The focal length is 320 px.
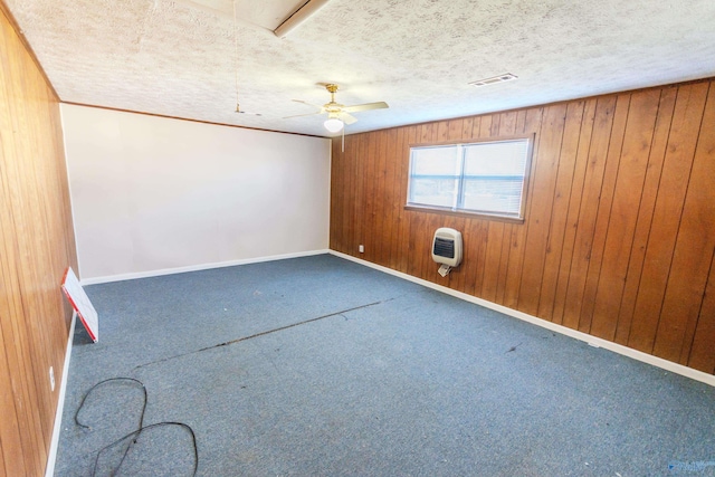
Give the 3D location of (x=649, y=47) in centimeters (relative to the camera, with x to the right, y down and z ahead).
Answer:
(175, -115, 190)

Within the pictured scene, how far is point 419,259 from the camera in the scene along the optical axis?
15.5 feet

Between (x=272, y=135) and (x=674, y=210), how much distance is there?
5.21 meters

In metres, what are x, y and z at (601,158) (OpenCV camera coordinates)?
(2.26, -0.74, 2.93)

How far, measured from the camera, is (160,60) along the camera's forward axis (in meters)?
2.37

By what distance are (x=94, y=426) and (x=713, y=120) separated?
4.71 m

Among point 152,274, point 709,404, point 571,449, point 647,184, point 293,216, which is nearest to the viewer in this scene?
point 571,449

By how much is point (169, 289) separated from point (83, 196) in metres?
1.62

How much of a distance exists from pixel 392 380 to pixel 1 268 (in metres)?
2.25

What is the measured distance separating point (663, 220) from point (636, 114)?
0.93m

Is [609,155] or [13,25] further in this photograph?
[609,155]

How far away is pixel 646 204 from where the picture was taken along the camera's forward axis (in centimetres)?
271

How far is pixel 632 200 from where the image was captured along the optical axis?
2.78 metres

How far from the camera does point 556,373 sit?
257cm

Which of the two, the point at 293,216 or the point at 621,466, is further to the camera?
the point at 293,216

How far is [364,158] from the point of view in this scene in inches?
215

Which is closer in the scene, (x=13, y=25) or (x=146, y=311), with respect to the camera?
(x=13, y=25)

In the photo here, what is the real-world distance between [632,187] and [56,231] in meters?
4.95

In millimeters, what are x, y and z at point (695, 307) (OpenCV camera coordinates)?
(2700, 553, 2527)

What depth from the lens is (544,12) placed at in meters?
1.59

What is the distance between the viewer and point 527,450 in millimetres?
1812

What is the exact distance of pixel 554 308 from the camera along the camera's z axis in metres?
3.35

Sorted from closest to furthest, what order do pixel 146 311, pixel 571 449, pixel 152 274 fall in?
pixel 571 449
pixel 146 311
pixel 152 274
